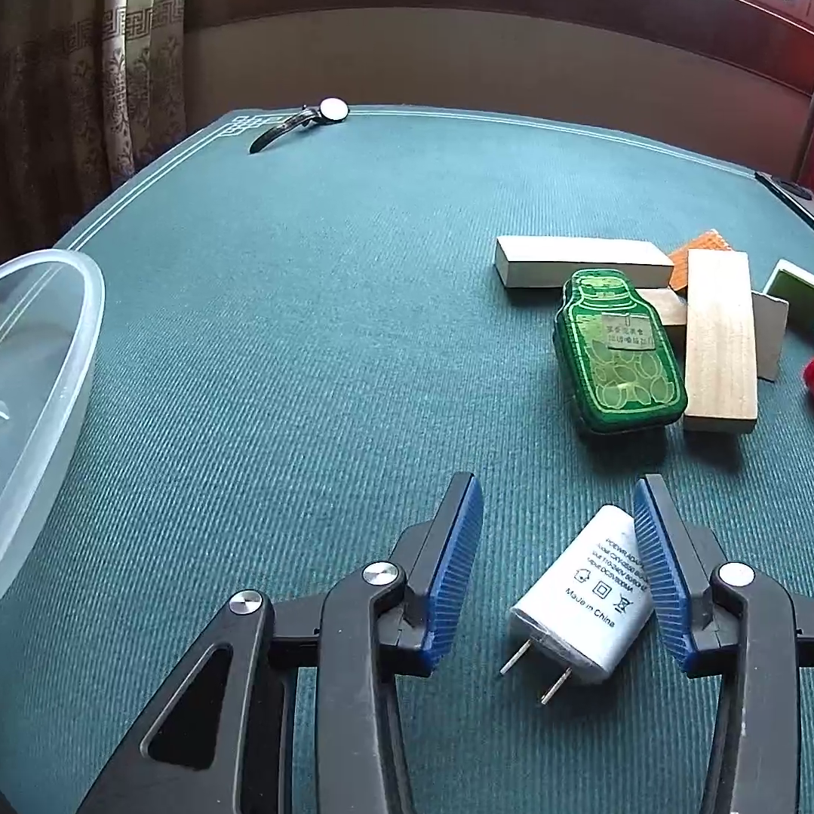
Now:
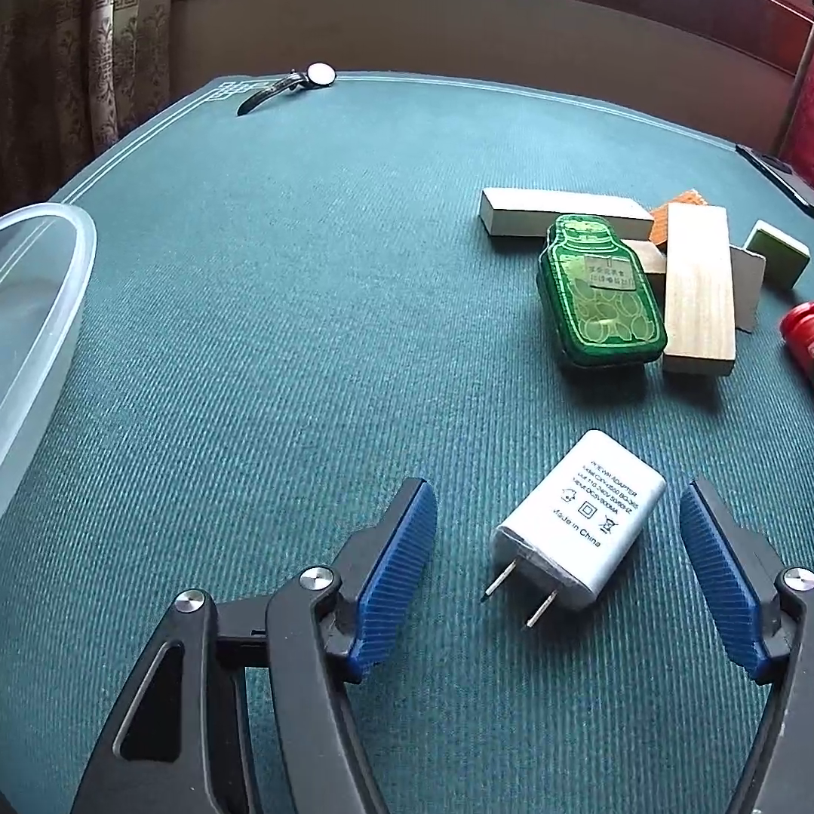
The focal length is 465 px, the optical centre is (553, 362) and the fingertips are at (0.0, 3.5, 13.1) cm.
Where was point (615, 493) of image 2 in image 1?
[630, 571]
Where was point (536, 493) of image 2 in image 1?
[550, 574]
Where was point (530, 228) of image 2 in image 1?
[546, 280]
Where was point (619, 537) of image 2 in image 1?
[633, 616]
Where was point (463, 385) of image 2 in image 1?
[478, 453]
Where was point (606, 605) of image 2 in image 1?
[621, 680]
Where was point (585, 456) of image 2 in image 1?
[601, 534]
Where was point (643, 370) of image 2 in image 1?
[663, 431]
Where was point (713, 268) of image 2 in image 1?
[734, 318]
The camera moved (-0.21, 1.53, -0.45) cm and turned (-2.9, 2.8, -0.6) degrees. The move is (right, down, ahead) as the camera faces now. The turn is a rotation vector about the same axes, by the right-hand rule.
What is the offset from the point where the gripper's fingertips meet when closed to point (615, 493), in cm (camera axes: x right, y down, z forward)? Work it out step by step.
Match in image 1: (630, 571)
Lens distortion: too large to triangulate
Depth by eye ≈ 12.1 cm
Right of the camera = (x − centre x) × depth ÷ focal length = (615 − 553) × 12.1 ÷ 465 = 1.6 cm
Down from the camera = (y − centre y) × depth ÷ focal length = (493 − 362) × 12.1 ÷ 465 = 3.4 cm
Offset = (right, down, depth) − fingertips = (1.6, 3.4, 12.1) − (0.0, 3.5, 13.1) = (1.6, -0.1, -1.0) cm
Between the fingers? yes
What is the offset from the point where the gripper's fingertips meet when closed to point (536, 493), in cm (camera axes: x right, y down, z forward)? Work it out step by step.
Match in image 1: (550, 574)
Lens distortion: too large to triangulate
Depth by eye ≈ 11.6 cm
Right of the camera = (x − centre x) × depth ÷ focal length = (536 − 553) × 11.6 ÷ 465 = -0.4 cm
Down from the camera = (y − centre y) × depth ÷ focal length = (493 − 362) × 11.6 ÷ 465 = 3.3 cm
Offset = (right, down, depth) − fingertips = (-0.4, 3.3, 11.6) − (0.0, 3.5, 13.1) = (-0.4, -0.2, -1.5) cm
Between the fingers? yes
